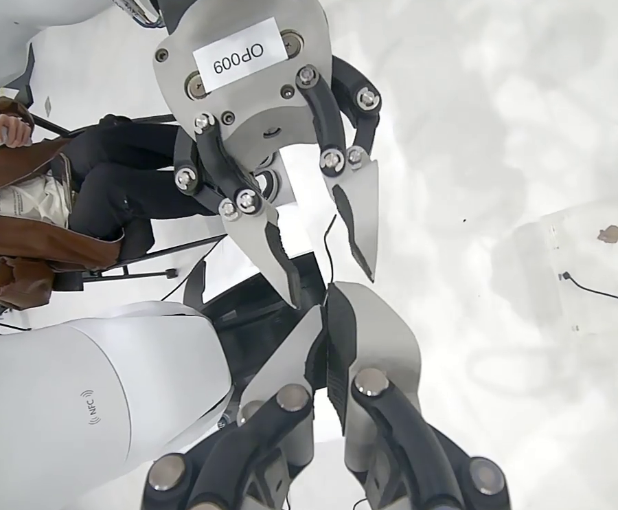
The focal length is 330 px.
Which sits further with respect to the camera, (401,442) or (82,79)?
(82,79)

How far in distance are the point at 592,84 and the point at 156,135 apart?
101.3cm

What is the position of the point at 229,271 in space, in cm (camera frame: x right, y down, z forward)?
(-19.2, 4.0, 81.5)

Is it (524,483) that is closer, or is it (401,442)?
(401,442)

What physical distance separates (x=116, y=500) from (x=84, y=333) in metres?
2.837

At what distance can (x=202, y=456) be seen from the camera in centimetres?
7.3

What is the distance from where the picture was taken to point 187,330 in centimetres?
53.2

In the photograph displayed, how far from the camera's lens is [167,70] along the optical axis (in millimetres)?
135

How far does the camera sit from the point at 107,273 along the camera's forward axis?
120.4 cm

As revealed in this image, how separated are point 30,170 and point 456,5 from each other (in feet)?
3.814

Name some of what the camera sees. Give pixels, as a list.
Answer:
- tie (327, 248)

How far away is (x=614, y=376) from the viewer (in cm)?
19.7

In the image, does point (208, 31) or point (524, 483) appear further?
point (524, 483)

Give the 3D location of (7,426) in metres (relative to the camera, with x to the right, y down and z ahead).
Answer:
(-0.283, 0.159, 0.303)

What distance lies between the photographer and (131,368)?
421 millimetres

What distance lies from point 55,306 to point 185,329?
2.548 m

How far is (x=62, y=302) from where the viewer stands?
2.369m

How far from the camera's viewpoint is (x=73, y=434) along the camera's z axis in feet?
1.138
